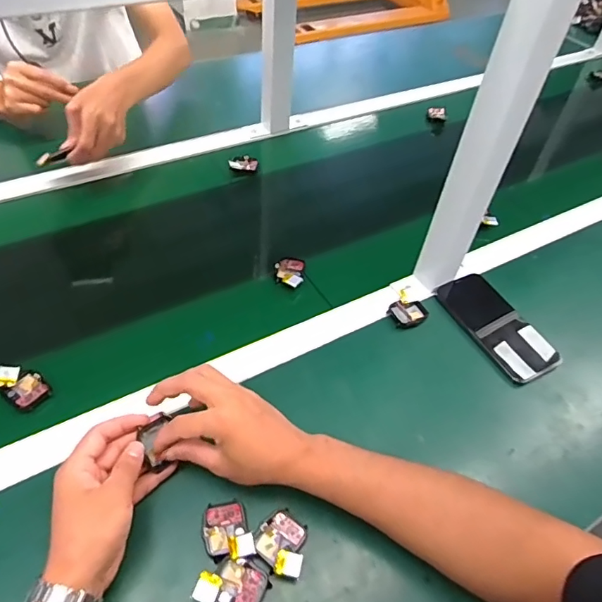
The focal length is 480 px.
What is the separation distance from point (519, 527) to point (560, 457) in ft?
0.53

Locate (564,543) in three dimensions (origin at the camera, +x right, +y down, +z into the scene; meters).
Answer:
(0.200, 0.184, 0.365)

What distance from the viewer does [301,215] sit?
1150mm

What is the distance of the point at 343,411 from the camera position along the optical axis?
1.710 feet

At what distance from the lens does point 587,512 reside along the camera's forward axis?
0.48 meters

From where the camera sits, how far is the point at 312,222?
1.15 meters

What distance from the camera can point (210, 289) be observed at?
132.4 cm

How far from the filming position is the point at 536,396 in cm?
53.6

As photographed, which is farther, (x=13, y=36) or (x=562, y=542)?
(x=13, y=36)

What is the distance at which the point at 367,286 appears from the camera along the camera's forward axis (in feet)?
3.86

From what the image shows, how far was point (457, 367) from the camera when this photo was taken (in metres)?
0.56

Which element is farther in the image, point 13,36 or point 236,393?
point 13,36

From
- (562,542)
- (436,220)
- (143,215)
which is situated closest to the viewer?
(562,542)

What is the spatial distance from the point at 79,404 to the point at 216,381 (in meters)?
0.18

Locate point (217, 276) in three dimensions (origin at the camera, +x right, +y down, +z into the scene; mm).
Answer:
(-229, -68, 1320)

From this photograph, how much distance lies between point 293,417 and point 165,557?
0.18 metres

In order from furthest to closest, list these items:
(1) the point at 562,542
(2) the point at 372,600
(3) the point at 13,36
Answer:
(3) the point at 13,36, (2) the point at 372,600, (1) the point at 562,542

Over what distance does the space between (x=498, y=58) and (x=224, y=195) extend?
2.931 ft

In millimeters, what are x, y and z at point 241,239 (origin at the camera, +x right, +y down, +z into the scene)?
(-158, -165, 1286)

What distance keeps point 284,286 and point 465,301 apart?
0.23 meters

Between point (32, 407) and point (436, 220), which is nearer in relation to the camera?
point (32, 407)

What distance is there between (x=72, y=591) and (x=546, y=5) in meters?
0.57

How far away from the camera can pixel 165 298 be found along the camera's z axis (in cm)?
131.5
